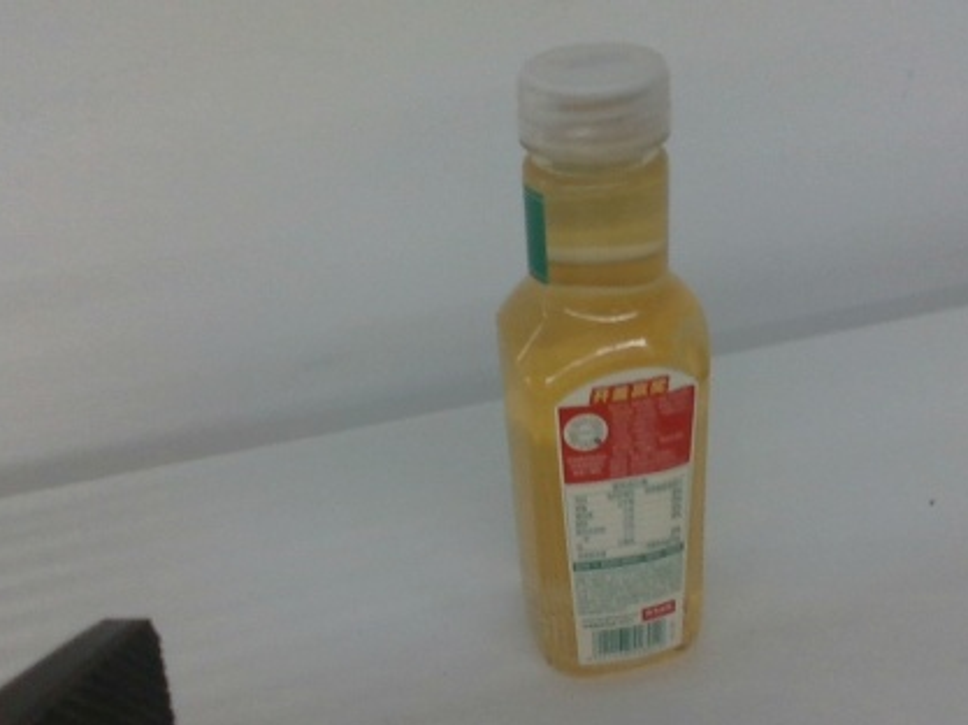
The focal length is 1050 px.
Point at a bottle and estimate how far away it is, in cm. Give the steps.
Position in the image: (607, 347)
Endpoints: (501, 366), (709, 347)
Apparent size = √((709 − 501)² + (366 − 347)²) = 209 px
True size ≈ 6.1 cm
Distance = focal length × true size / apparent size = 1050 × 6.1 / 209 = 30.6 cm
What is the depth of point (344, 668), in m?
0.385
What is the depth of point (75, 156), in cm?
44.5
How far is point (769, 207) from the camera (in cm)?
53.9
